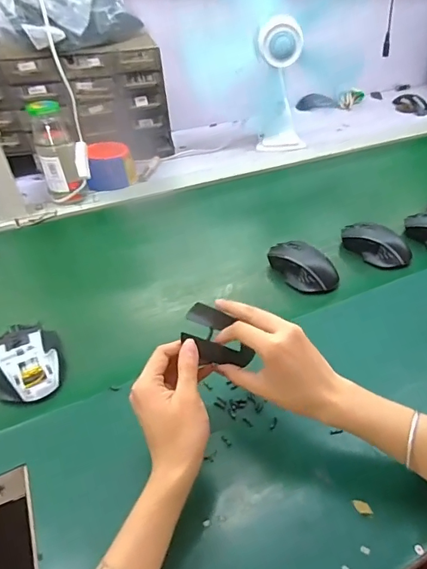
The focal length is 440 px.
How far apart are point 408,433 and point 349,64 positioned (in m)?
1.001

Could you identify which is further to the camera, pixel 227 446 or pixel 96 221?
pixel 96 221

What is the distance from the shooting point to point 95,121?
0.888 meters

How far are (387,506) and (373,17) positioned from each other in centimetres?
102.5

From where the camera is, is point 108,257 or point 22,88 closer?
point 22,88

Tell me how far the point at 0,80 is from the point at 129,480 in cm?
67.9

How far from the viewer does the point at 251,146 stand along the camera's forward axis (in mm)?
982

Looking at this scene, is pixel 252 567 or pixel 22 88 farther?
pixel 22 88

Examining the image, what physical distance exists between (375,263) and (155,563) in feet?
1.643

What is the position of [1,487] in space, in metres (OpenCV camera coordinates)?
(-0.204, 0.201, 0.472)

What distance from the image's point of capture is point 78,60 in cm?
80.1

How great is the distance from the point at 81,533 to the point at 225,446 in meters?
0.148

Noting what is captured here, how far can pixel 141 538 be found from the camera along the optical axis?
346mm

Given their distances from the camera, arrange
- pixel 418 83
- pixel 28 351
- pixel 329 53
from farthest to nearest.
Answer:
1. pixel 418 83
2. pixel 329 53
3. pixel 28 351

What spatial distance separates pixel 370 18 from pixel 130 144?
62.4 centimetres

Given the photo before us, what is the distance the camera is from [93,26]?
778 mm

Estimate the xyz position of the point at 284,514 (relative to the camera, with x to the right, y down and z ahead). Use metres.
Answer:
(0.068, 0.213, 0.399)

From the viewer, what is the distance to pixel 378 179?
1283 millimetres

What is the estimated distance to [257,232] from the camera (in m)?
0.970

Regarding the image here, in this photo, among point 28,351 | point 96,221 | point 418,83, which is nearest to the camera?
point 28,351

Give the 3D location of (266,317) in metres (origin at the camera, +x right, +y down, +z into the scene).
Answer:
(0.051, 0.030, 0.403)

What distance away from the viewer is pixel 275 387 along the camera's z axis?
390 millimetres

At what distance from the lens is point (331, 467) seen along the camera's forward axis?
0.428m
